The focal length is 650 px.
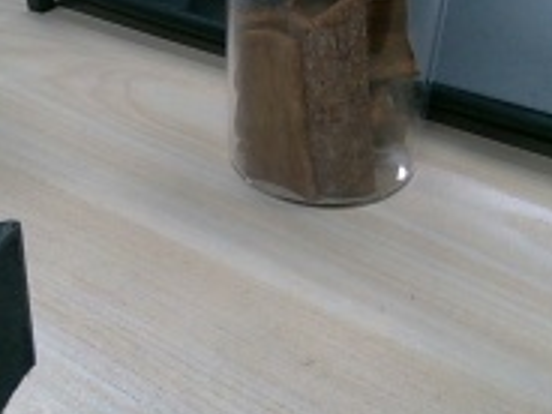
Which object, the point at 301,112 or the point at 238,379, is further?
the point at 301,112

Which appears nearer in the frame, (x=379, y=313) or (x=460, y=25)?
(x=379, y=313)

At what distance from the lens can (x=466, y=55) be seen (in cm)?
26.8

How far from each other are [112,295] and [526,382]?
105 millimetres

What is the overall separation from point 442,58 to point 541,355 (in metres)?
0.142

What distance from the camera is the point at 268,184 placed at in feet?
0.675

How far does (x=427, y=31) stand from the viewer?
18.1 centimetres

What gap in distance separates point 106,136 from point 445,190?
0.389ft

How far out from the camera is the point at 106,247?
7.35 inches

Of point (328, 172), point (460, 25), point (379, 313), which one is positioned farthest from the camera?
point (460, 25)

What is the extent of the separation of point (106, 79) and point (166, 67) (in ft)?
0.087

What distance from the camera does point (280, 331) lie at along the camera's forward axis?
0.165 m

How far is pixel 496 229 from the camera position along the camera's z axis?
0.199 meters

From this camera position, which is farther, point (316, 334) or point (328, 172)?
point (328, 172)

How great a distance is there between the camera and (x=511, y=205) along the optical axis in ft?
0.681

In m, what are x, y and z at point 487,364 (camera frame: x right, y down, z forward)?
(0.050, 0.038, 0.159)

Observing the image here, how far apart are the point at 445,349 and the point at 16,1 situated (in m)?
0.281

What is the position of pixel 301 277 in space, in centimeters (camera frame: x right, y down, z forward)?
(0.7, 1.9, 18.0)

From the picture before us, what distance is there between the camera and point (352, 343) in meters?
0.163

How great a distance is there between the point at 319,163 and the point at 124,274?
0.215ft

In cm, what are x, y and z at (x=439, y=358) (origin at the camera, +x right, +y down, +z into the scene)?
(3.9, 3.7, 16.0)

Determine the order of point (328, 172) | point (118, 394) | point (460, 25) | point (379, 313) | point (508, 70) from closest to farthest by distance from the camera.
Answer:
point (118, 394), point (379, 313), point (328, 172), point (508, 70), point (460, 25)

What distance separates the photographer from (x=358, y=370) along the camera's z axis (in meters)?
0.156
